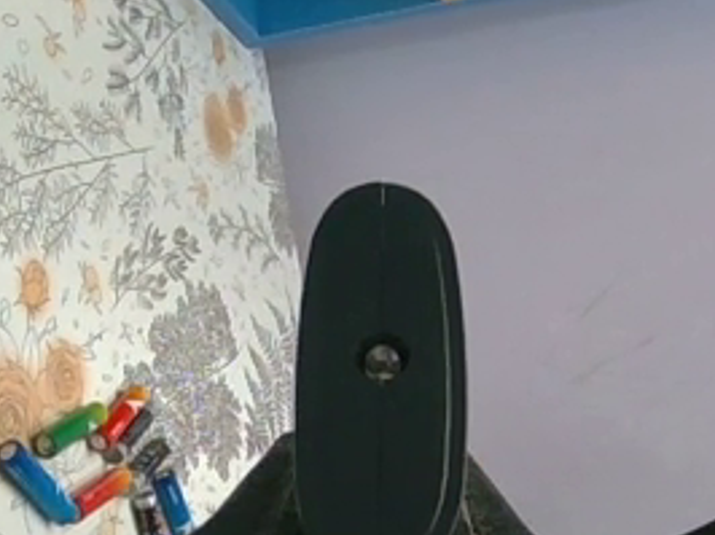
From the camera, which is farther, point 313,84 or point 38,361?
point 313,84

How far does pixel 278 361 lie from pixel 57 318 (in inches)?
10.07

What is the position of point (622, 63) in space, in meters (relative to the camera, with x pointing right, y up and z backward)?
(0.180, 0.137, -0.718)

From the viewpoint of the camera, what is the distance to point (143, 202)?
512mm

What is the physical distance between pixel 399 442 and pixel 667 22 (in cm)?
67.9

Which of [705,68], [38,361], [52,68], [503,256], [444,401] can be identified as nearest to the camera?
[444,401]

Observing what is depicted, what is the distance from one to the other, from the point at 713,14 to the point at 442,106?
0.190 meters

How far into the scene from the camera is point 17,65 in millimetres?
420

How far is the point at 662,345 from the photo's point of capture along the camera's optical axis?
732 millimetres

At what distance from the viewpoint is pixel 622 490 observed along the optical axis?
0.752 metres

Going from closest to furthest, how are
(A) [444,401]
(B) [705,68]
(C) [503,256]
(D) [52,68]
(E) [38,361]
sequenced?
(A) [444,401] < (E) [38,361] < (D) [52,68] < (B) [705,68] < (C) [503,256]

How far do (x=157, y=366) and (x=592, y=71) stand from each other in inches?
15.14

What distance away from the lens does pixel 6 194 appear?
0.399m

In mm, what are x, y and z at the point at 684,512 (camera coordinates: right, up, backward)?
(236, -176, -743)

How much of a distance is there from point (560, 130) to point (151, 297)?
0.346 m

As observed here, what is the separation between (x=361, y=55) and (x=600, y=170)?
187mm

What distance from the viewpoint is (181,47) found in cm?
58.7

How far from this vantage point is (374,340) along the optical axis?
0.090 metres

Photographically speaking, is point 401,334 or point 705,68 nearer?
point 401,334

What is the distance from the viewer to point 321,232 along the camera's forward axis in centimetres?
9.6

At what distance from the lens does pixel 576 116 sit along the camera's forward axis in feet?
2.391

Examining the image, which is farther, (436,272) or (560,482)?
(560,482)

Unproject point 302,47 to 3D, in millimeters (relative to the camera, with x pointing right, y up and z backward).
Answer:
(-39, 157, -769)
